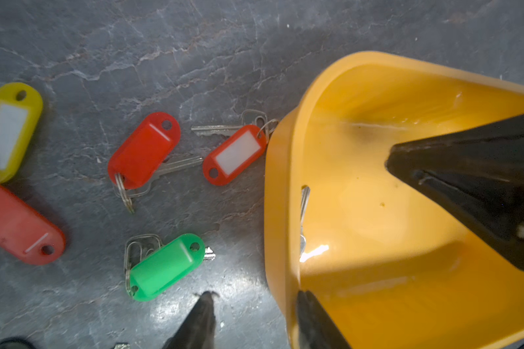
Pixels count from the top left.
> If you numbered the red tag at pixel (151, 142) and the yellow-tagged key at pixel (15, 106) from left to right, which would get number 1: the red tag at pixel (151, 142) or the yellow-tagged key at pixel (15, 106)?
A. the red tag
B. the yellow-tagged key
B
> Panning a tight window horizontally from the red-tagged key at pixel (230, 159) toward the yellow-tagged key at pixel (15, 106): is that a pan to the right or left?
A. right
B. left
B
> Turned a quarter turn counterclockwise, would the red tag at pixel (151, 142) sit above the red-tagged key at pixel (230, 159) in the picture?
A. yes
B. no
B
